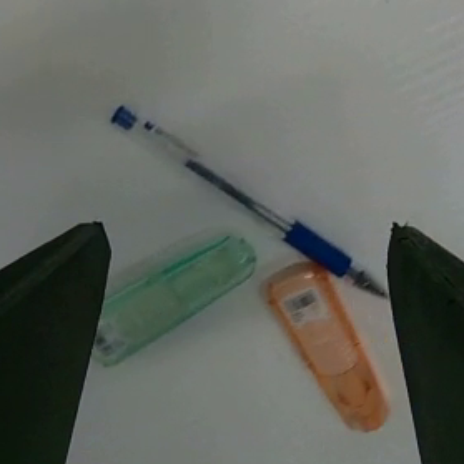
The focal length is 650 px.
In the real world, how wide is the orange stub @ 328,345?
2.5 cm.
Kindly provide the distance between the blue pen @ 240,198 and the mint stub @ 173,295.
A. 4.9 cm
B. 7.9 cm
A. 4.9 cm
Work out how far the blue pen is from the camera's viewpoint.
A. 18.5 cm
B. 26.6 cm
B. 26.6 cm
